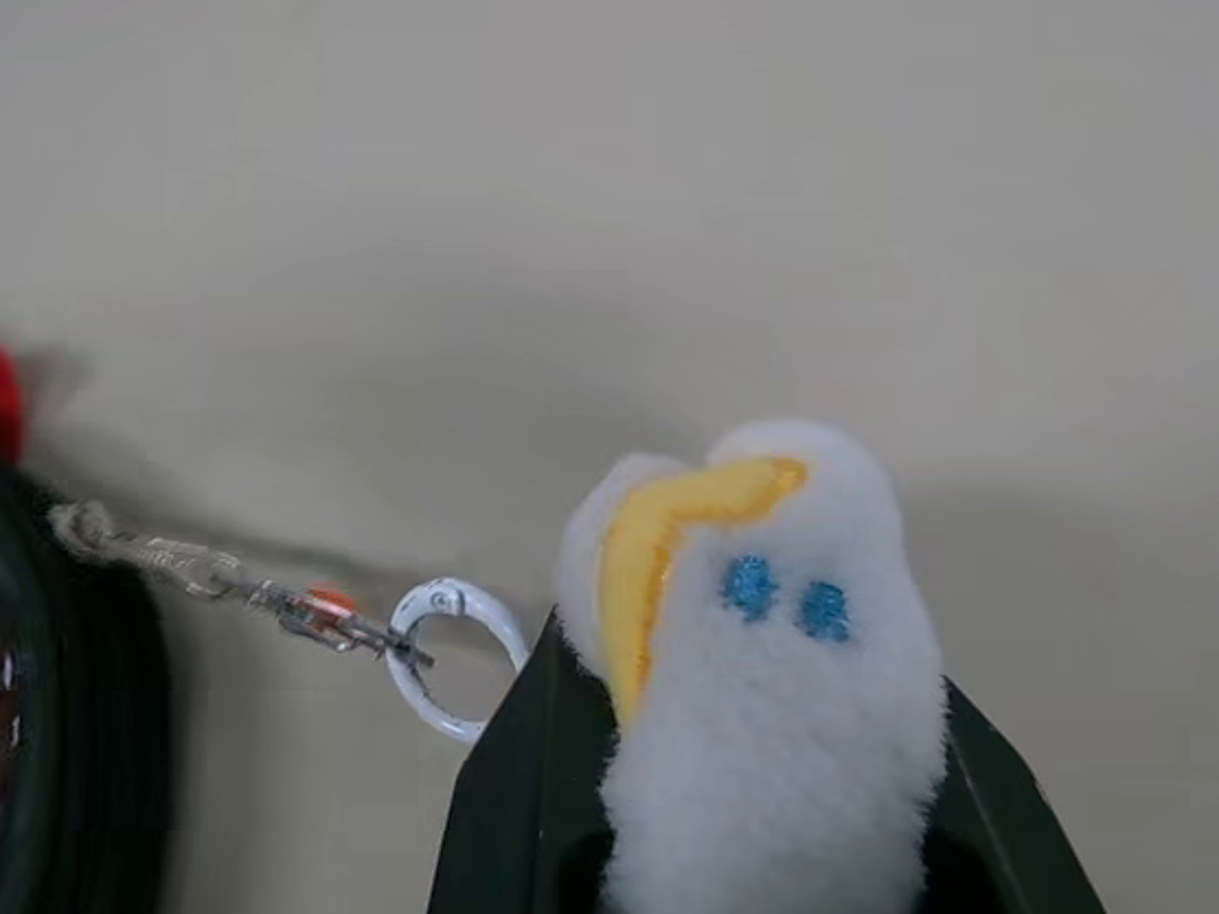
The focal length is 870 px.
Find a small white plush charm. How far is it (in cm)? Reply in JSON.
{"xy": [744, 608], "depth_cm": 6.7}
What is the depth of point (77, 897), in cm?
11.1
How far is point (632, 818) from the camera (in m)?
0.061
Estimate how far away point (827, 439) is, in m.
0.080
